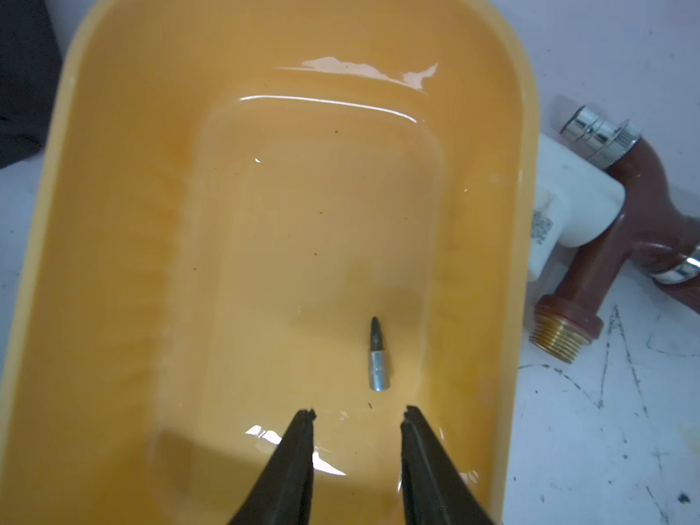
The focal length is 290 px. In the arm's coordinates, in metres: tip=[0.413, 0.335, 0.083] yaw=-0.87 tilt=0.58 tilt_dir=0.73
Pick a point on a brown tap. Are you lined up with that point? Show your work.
Brown tap: pixel (669, 246)
Spot straight below the gripper: (357, 374)
Gap right in the image: about 0.137 m
Gap up in the image: about 0.061 m
Image right, in the arm's axes = (cos(yaw), sin(yaw)) = (cos(-0.87), sin(-0.87)) = (0.645, -0.764)
Image up, in the arm's axes = (-sin(yaw), cos(yaw)) = (0.764, 0.645)
Move = gap right * image right + gap up * image up = 0.137 * (0.645, -0.764) + 0.061 * (0.764, 0.645) = (0.135, -0.065) m
New position = tip + move = (0.413, 0.335) + (0.135, -0.065) = (0.548, 0.270) m
Length of the move = sqrt(0.135^2 + (-0.065)^2) = 0.150 m
Lined up (within 0.02 m)? 0.150 >= 0.02, so no
